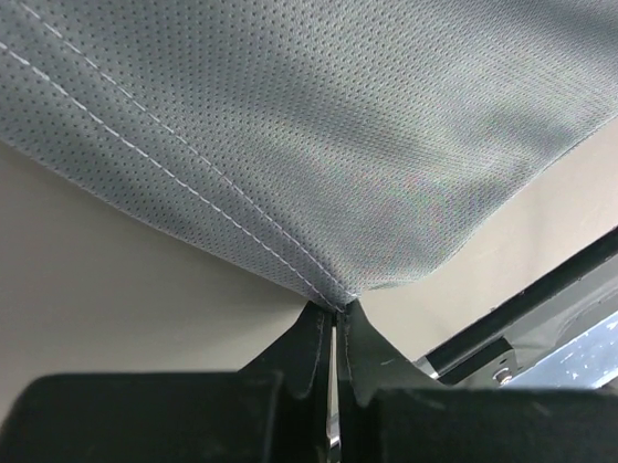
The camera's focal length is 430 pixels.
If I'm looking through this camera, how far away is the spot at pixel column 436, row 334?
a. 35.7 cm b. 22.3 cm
b. 22.3 cm
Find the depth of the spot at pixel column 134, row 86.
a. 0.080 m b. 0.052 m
a. 0.080 m
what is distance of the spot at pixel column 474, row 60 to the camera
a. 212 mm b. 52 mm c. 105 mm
c. 105 mm
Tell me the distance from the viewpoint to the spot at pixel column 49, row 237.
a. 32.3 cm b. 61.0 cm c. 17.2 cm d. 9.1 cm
d. 9.1 cm
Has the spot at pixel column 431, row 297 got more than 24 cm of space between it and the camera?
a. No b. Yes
a. No
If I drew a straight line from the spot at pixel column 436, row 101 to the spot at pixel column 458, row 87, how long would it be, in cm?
0.7 cm
